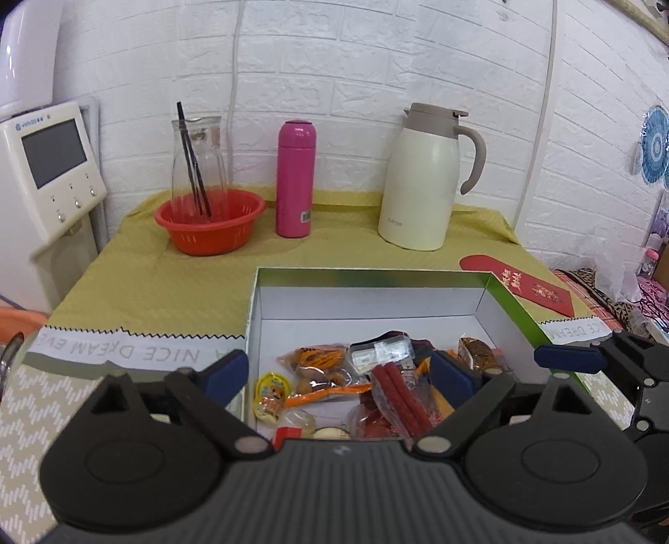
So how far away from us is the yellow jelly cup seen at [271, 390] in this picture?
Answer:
around 9.2 in
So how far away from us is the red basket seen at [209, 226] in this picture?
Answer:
around 15.6 in
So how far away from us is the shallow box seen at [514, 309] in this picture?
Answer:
around 12.2 in
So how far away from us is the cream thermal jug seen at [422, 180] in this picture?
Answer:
around 19.3 in
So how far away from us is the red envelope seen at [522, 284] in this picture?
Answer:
around 19.0 in
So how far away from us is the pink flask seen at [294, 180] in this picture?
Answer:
around 19.1 in
